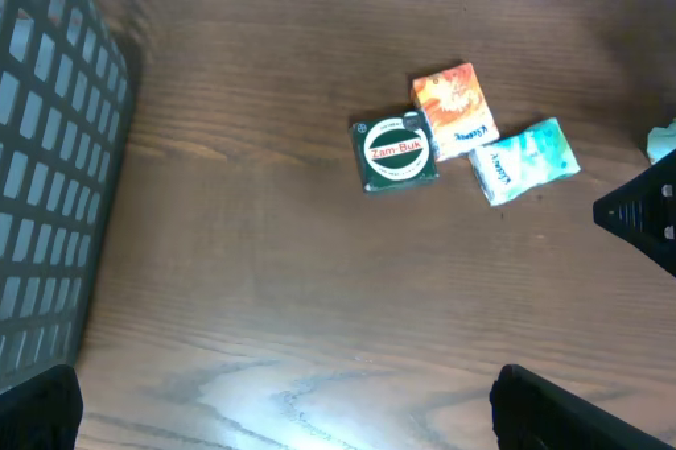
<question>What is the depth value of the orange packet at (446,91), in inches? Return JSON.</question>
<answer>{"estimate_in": 14.6}</answer>
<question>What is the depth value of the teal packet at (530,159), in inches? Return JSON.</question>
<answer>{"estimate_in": 13.9}</answer>
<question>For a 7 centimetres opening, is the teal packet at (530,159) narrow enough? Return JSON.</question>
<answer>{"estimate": true}</answer>
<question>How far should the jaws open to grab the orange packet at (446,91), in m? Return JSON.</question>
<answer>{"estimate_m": 0.050}</answer>
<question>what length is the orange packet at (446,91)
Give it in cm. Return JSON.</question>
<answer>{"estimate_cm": 7.3}</answer>
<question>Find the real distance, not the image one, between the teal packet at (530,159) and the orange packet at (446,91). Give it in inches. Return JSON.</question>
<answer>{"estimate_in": 3.5}</answer>
